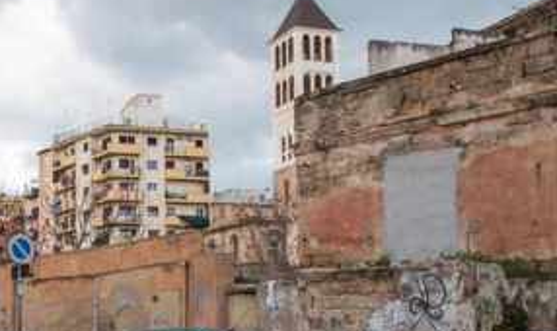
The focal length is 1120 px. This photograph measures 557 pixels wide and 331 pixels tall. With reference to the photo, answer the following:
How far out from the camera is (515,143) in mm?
16205

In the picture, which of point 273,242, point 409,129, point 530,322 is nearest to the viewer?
point 530,322

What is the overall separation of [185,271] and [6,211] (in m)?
33.8

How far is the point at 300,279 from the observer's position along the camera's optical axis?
56.8ft

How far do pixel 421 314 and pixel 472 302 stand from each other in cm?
90

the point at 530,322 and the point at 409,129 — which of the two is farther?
the point at 409,129

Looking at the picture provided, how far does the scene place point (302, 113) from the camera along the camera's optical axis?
19.9 metres

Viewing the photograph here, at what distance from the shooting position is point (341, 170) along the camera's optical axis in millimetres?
19075

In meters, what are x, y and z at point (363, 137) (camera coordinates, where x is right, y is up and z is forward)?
(1.40, 0.47, 18.68)

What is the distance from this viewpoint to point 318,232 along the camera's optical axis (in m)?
19.5

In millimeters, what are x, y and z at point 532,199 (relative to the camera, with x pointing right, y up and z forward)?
(3566, -482, 15945)

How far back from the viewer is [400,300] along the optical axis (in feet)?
51.7

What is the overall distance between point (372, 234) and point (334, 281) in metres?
1.99

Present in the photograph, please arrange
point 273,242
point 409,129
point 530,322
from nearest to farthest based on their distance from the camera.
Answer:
point 530,322 < point 409,129 < point 273,242

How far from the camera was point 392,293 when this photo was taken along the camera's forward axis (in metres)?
15.9

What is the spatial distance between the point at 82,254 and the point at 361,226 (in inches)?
292

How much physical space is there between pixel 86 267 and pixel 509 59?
35.7ft

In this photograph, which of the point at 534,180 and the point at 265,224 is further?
the point at 265,224

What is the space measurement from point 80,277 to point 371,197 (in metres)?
7.72

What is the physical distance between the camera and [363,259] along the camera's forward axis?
61.0 ft

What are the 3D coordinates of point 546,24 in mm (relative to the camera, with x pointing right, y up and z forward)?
(3945, 2082, 16797)

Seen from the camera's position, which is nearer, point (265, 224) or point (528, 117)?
point (528, 117)

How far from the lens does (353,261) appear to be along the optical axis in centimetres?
1876
